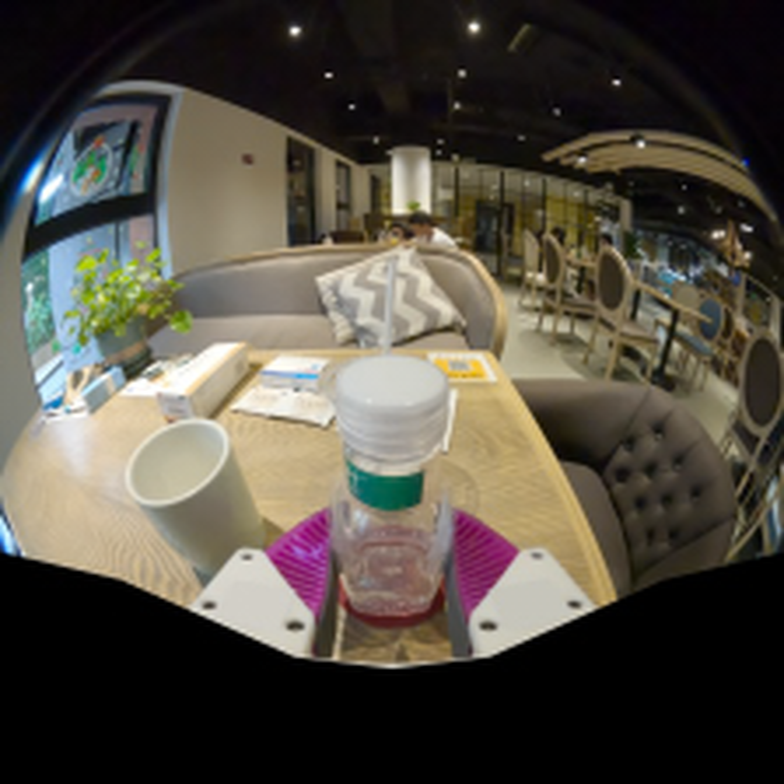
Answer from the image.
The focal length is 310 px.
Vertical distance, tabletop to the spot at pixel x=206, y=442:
81 mm
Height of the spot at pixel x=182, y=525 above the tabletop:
77 mm
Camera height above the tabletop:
217 mm
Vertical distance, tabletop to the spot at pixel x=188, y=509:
89 mm
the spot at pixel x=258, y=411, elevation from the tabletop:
0 mm
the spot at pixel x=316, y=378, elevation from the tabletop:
17 mm
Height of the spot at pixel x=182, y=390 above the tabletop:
50 mm
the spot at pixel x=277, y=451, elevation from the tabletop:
0 mm
